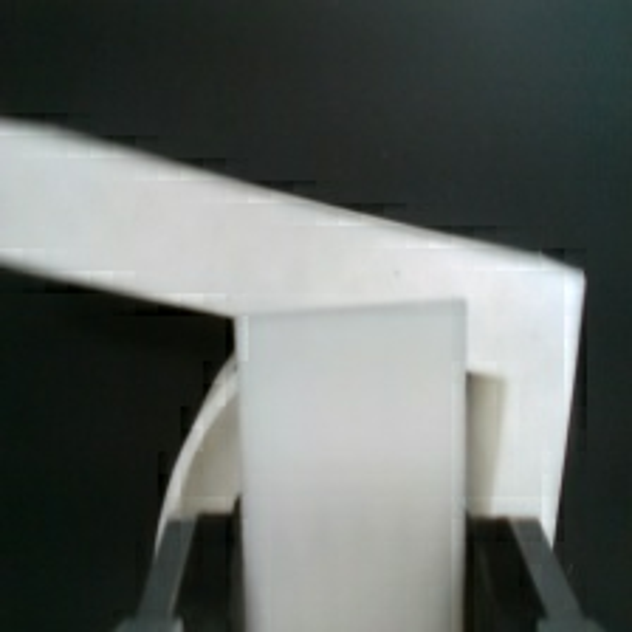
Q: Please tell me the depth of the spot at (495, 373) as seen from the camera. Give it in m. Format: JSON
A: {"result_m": 0.134}
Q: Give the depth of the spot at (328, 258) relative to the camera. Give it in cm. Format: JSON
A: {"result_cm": 12.7}
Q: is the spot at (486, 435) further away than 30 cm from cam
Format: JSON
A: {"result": false}
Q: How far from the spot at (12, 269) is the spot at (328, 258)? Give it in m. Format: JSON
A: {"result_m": 0.114}
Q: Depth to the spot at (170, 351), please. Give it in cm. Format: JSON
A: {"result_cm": 16.0}
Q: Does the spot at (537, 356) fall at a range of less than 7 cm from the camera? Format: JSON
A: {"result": false}
